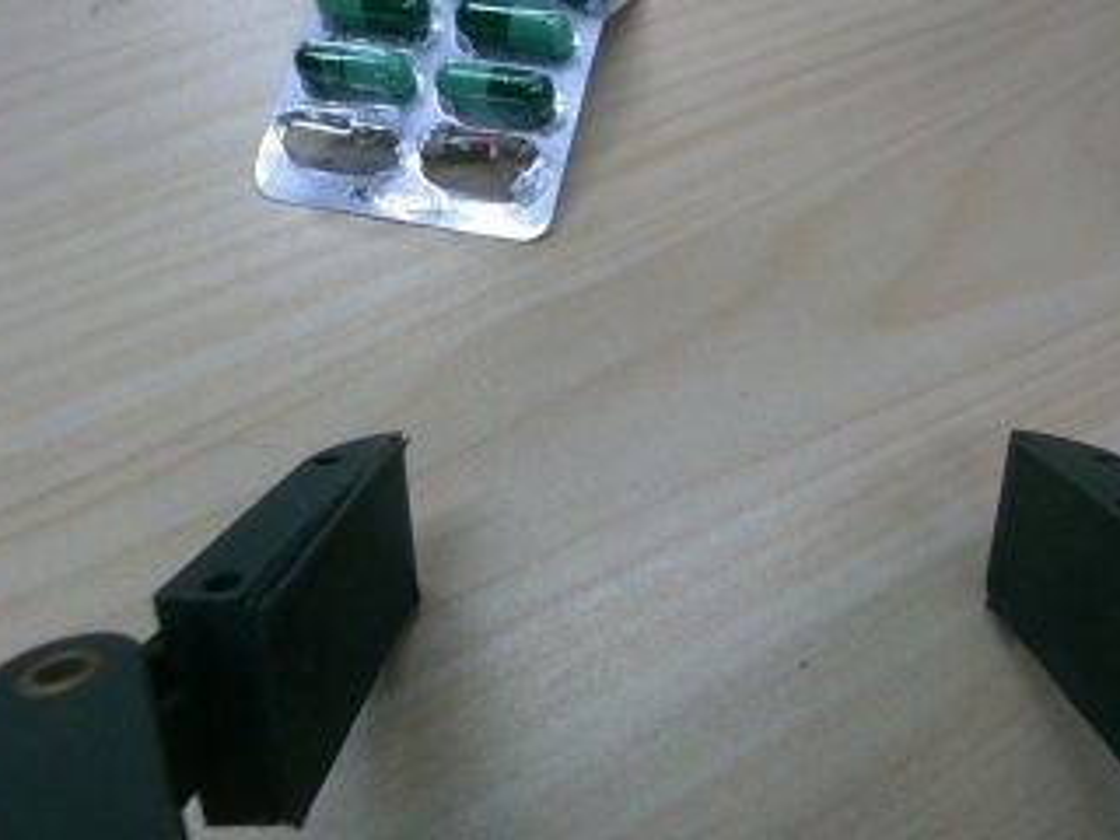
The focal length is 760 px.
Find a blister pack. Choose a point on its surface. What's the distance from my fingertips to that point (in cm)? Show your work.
Where the fingertips would meet: at (705, 470), depth: about 11.4 cm
Blister pack: at (421, 131), depth: about 13.5 cm
Forward = object depth - fingertip depth = 13.5 - 11.4 = 2.1 cm
Right of the fingertips: about -4.9 cm
Down from the fingertips: about -5.9 cm
Distance = sqrt(forward^2 + right^2 + down^2) = sqrt(2.1^2 + (-4.9)^2 + (-5.9)^2) = 8.0 cm
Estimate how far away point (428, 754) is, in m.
0.094
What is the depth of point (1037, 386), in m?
0.120
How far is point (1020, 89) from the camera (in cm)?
15.4
